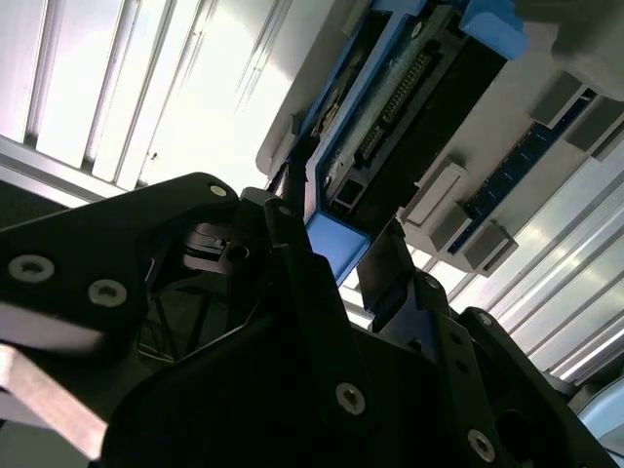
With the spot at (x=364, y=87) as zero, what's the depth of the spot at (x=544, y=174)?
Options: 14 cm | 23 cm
14 cm
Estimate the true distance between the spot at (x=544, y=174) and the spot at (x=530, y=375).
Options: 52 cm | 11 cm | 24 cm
24 cm
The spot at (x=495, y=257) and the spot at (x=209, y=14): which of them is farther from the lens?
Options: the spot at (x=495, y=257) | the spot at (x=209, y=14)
the spot at (x=495, y=257)
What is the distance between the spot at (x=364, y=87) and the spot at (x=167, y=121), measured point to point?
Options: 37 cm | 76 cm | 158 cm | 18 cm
18 cm
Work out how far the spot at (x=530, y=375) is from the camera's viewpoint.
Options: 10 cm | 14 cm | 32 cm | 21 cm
10 cm
